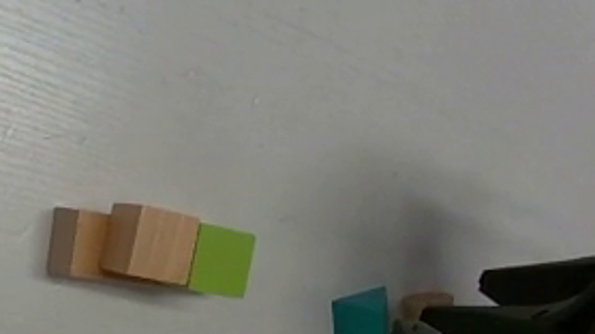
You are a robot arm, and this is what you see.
Suppose the lime-green cube seen at (x=223, y=257) leans over sideways onto the teal block seen at (x=360, y=315). Which side of the lime-green cube seen at (x=223, y=257) should be propped, right or left, camera's view?
Answer:
right
If the arms must not cross, with one working from the image's left and the other from its right, which object goes to the right arm, the tan cube seen at (x=150, y=240) or the teal block seen at (x=360, y=315)?
Answer:
the teal block
